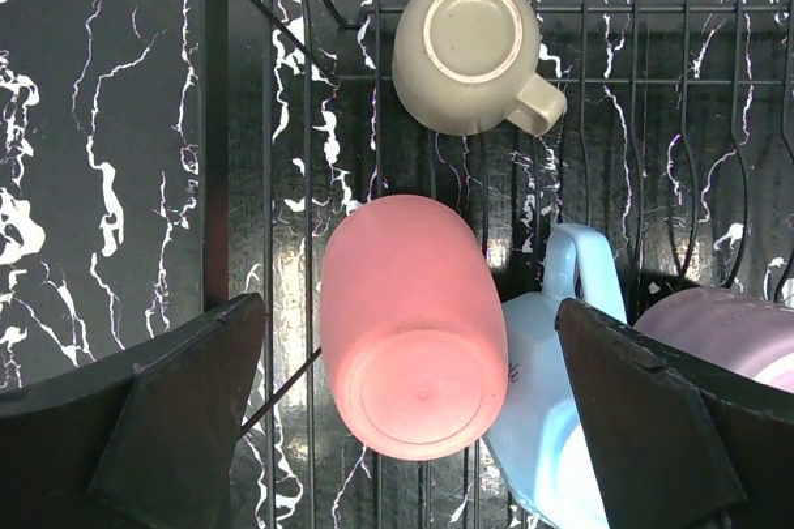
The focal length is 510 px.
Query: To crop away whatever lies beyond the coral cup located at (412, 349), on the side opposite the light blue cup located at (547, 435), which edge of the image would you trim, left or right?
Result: Left
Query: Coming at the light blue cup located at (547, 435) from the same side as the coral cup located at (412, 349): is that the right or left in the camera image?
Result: Left
